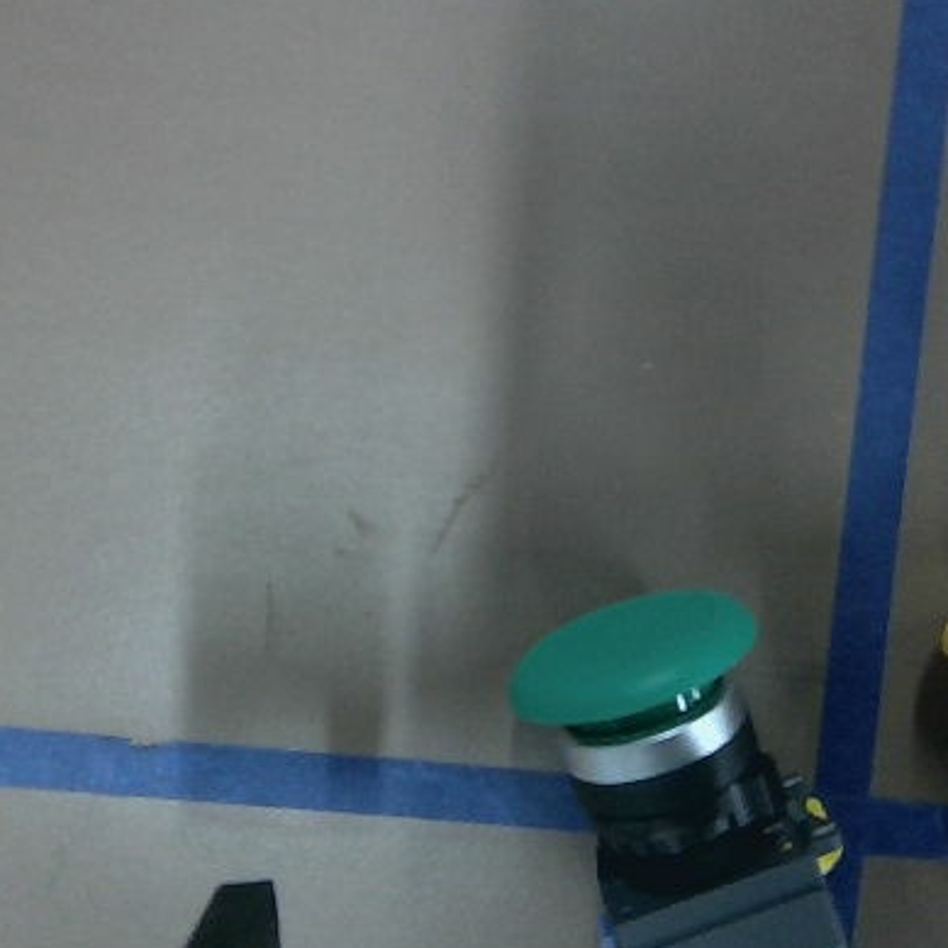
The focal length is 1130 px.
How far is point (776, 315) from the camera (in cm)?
19.0
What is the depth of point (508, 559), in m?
0.190
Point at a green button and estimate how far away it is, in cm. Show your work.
Location: (620, 664)
Endpoints: (512, 693), (755, 619)
Size in the image = sqrt((755 - 512)^2 + (693 - 619)^2) = 254 px
Physical size ≈ 3.8 cm
Depth = focal length * physical size / size in the image = 1130 * 3.8 / 254 = 16.9 cm
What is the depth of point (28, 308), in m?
0.181
